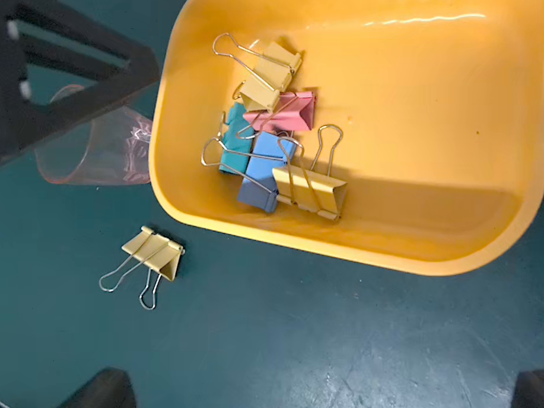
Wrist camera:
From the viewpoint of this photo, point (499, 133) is 22 cm away.
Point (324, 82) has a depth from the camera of 29 cm.
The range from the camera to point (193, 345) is 33 cm.
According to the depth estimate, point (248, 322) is 31 cm from the camera.
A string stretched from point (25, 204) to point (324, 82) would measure 38 cm.
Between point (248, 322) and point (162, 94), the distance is 17 cm.
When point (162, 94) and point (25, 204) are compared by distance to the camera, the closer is point (162, 94).
